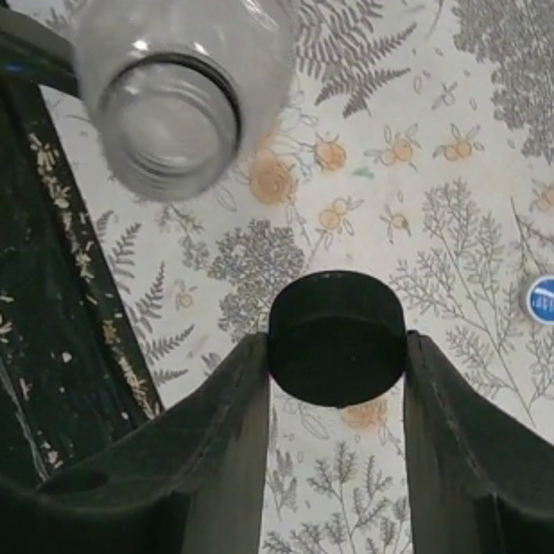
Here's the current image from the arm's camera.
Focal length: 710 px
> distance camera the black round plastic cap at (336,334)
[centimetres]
It's roughly 13.9 centimetres from the lens.
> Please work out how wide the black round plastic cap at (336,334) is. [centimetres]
About 2.7 centimetres.
